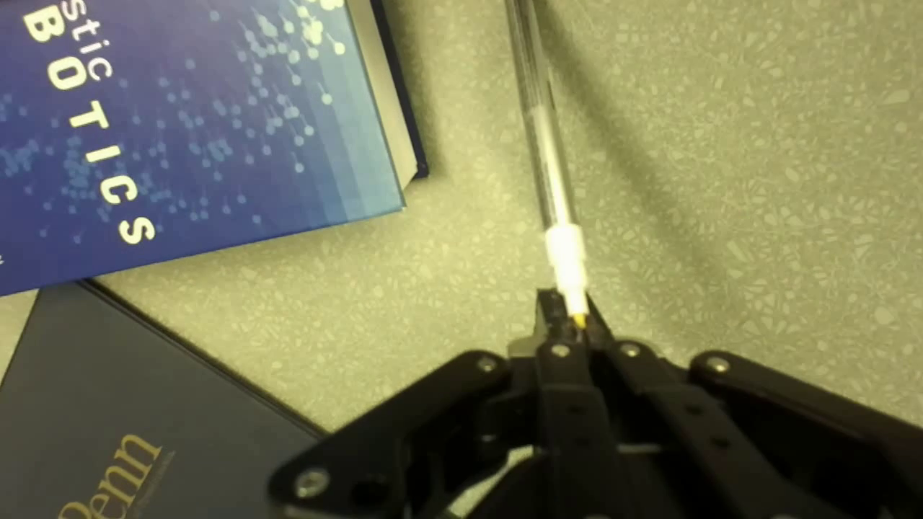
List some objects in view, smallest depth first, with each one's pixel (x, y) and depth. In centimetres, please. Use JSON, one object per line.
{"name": "blue robotics book", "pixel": [133, 132], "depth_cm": 20.3}
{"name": "dark navy notebook", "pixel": [104, 413], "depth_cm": 29.1}

